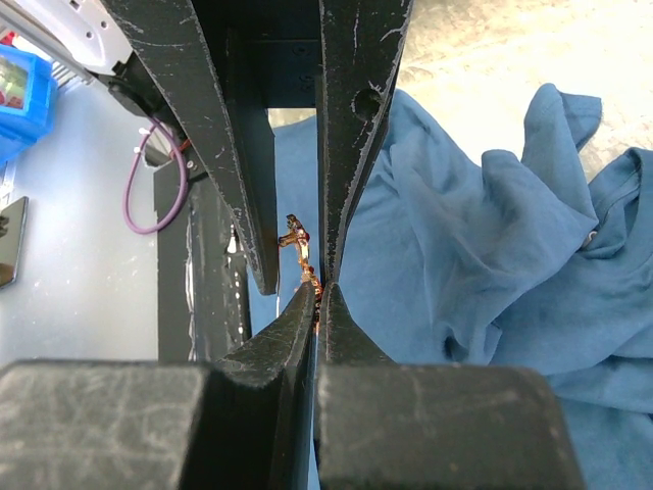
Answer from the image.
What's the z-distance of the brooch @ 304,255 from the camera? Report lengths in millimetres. 150 mm
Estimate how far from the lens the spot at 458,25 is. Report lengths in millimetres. 422 mm
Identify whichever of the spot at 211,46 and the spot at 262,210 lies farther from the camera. the spot at 262,210
